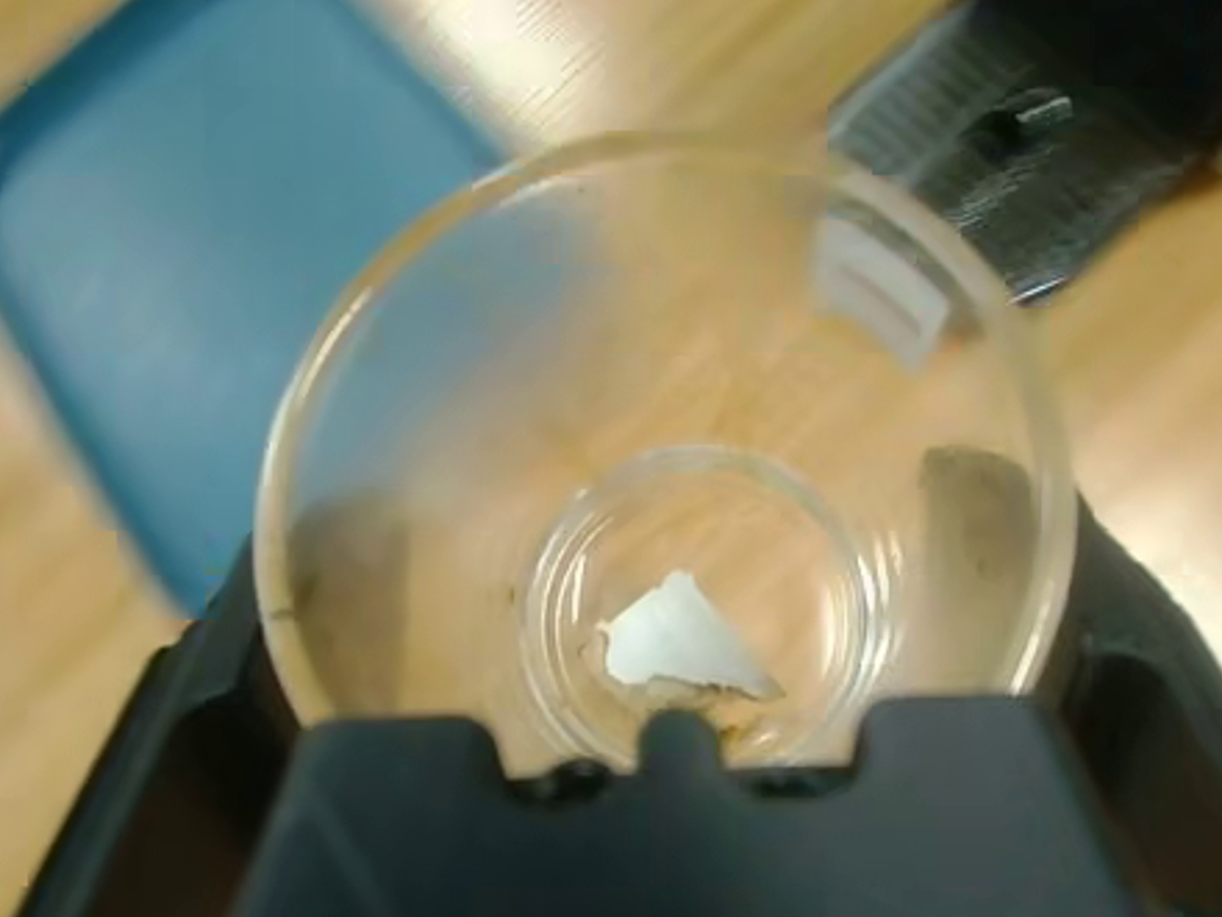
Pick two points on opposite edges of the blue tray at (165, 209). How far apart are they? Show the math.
Actual size ~ 17.1 cm
Edge pixels: (52, 404), (406, 59)
Size in pixels = sqrt((406 - 52)**2 + (404 - 59)**2) = 494 px
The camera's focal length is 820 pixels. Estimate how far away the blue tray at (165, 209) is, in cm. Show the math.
Depth = focal length * actual size / size in pixels = 820 * 17.1 / 494 = 28.4 cm
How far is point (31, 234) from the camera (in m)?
0.300
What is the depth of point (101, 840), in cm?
6.8
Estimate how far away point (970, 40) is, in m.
0.233
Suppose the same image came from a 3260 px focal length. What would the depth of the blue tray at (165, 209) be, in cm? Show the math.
Depth = focal length * actual size / size in pixels = 3260 * 17.1 / 494 = 112.8 cm
